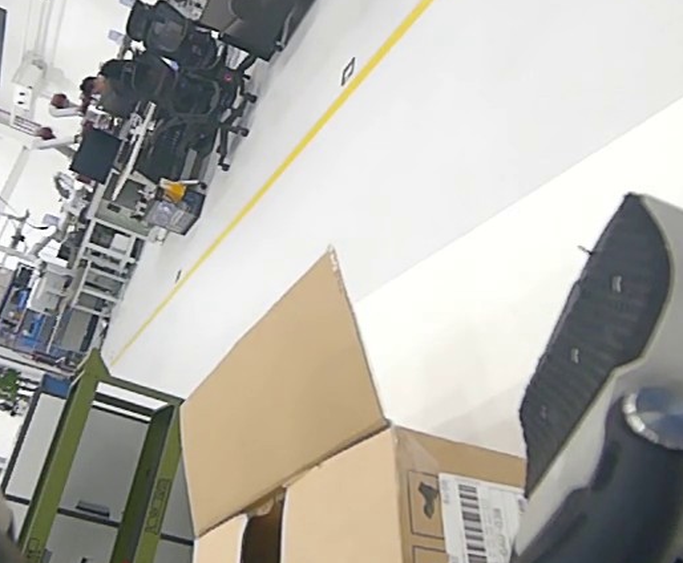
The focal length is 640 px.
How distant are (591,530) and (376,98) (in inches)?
106.54

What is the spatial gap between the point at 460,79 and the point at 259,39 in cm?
217.7

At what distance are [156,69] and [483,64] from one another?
2512mm

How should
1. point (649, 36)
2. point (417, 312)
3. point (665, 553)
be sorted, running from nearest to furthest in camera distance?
point (665, 553), point (417, 312), point (649, 36)

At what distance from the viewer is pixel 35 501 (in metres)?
1.756

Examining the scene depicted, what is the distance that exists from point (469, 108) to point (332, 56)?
1.540 metres

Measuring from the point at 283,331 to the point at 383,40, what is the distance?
253.8 cm

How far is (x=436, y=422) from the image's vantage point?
0.605 meters

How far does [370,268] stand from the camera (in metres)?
2.235

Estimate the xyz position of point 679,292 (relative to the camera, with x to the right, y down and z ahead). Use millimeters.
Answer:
(43, 1, 84)

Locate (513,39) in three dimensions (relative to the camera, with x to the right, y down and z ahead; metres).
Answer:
(0.510, -0.732, 1.884)

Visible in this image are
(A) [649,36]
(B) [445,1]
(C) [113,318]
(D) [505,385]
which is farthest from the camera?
(C) [113,318]

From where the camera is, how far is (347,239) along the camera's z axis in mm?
2457

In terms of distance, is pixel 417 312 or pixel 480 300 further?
pixel 417 312

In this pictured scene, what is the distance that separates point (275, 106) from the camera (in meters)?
3.952

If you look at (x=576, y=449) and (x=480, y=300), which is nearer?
(x=576, y=449)

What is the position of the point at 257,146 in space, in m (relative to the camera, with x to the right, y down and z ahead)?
(-0.573, -0.871, 3.996)

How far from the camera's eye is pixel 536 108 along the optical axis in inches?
66.61

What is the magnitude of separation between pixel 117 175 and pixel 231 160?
31.05 inches

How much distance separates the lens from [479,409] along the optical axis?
22.06 inches

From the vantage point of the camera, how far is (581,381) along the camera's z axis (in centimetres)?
9.1

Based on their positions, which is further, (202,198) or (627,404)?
(202,198)

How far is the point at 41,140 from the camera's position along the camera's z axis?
4.943 metres
